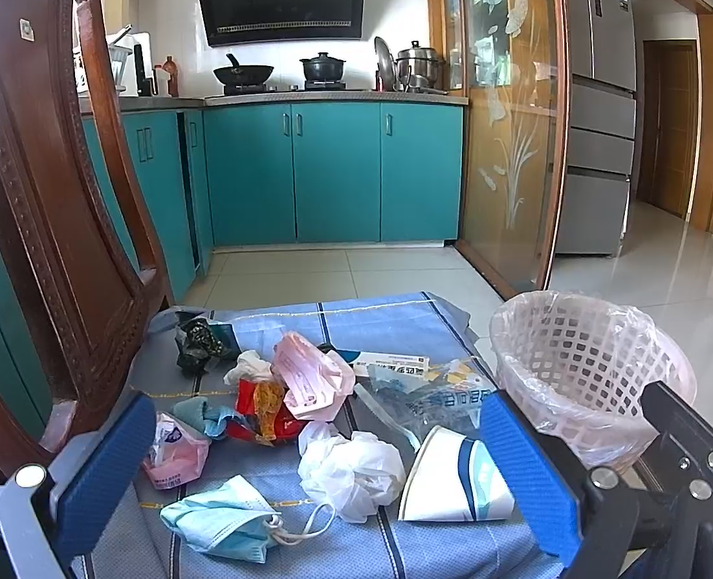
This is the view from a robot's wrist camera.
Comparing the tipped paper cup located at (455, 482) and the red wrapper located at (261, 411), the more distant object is the red wrapper.
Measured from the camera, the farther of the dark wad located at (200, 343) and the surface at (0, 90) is the dark wad located at (200, 343).
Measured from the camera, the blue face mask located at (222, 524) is 22.4 cm away.
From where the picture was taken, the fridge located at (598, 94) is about 164.4 cm away.
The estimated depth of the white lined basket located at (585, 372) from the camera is 53.5 cm.
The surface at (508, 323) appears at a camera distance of 47.1 cm.
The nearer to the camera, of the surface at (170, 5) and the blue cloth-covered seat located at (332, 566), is the blue cloth-covered seat located at (332, 566).
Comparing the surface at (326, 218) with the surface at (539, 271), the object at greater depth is the surface at (326, 218).
